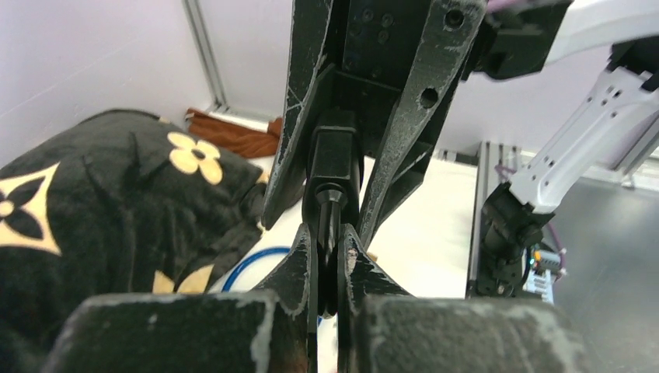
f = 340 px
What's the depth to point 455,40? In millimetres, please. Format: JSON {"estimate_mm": 137}
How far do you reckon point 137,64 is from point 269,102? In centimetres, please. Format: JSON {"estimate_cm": 33}
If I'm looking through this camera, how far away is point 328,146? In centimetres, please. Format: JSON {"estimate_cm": 15}
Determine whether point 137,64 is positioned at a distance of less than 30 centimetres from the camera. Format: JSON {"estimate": false}
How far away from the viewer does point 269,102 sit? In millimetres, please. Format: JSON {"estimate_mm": 924}
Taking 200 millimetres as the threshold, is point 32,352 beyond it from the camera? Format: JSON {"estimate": true}
